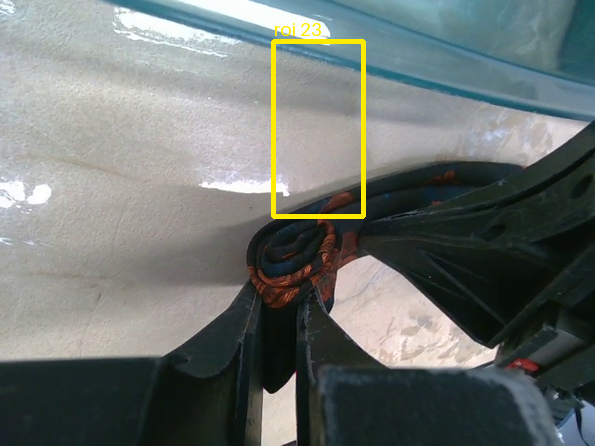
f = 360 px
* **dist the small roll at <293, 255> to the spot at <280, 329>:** 29 mm
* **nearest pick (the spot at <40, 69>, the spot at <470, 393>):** the spot at <470, 393>
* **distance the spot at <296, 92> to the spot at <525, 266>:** 115 mm
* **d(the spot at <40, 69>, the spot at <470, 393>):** 144 mm
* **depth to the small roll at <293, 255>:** 135 mm
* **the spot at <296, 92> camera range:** 158 mm
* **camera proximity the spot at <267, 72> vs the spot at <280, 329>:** the spot at <280, 329>
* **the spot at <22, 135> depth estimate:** 117 mm
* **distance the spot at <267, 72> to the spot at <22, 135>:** 90 mm
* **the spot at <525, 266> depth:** 133 mm
